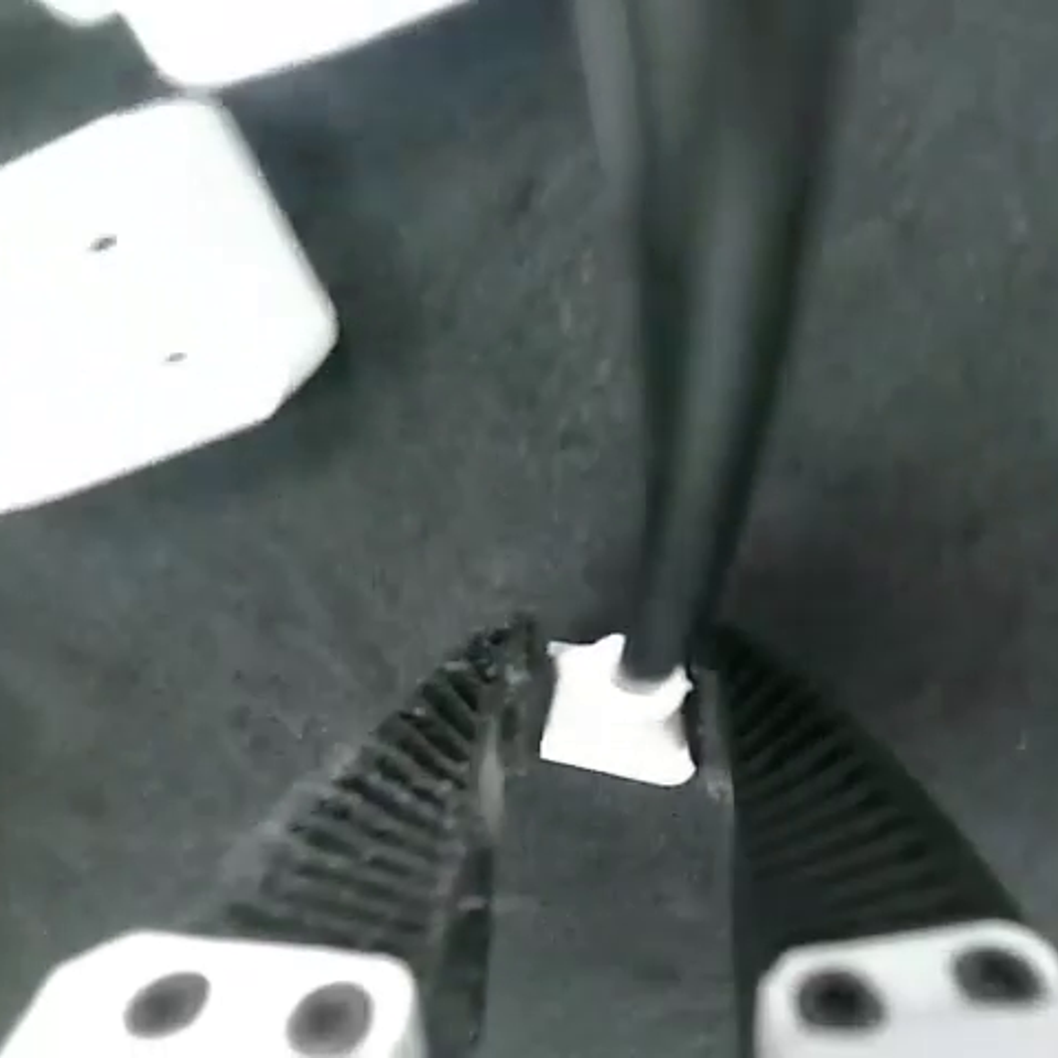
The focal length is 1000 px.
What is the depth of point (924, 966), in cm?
7.6
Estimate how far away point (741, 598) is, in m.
0.135
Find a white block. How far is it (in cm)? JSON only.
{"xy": [131, 309], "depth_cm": 10.5}
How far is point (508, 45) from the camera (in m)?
0.105
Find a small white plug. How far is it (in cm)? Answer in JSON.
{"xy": [620, 715], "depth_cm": 12.3}
